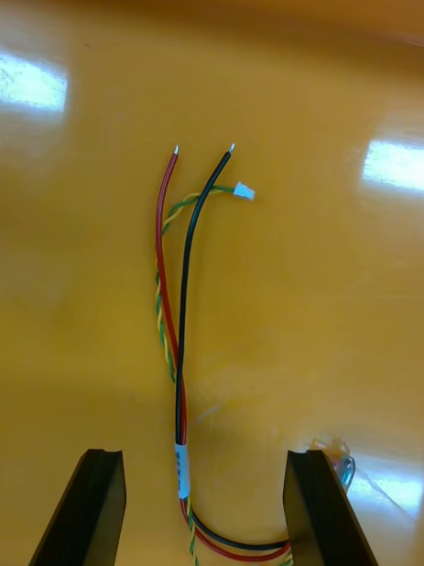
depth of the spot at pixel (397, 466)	0.136 metres
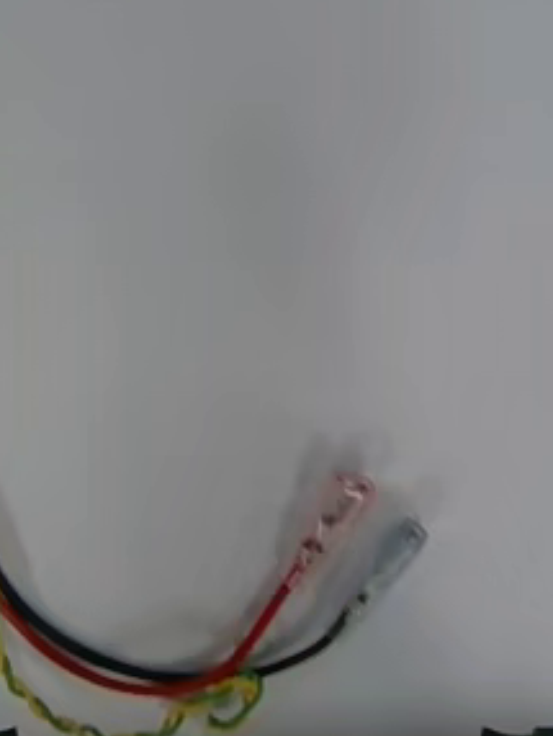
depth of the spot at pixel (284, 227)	0.145 metres
